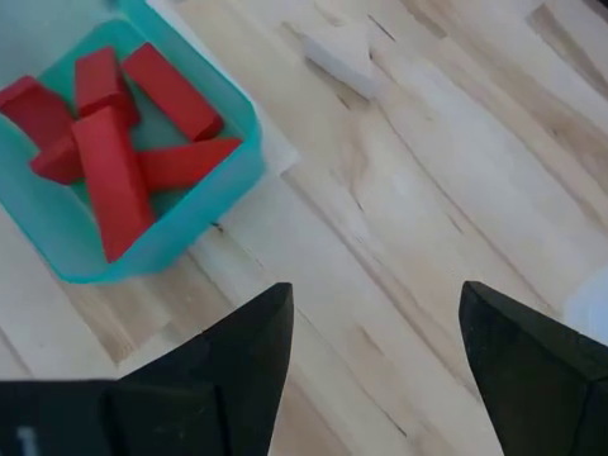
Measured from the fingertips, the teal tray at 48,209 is 9.0 inches away.
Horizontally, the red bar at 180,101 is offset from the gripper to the left.
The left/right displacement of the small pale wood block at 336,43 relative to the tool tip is 0.6 inches left.
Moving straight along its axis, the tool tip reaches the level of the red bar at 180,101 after 7.0 inches.
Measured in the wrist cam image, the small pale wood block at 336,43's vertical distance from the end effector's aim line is 3.1 inches up.
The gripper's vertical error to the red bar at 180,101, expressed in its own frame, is 1.6 inches up.
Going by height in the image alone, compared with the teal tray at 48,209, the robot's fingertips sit lower.
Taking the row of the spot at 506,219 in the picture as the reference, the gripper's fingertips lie below it.
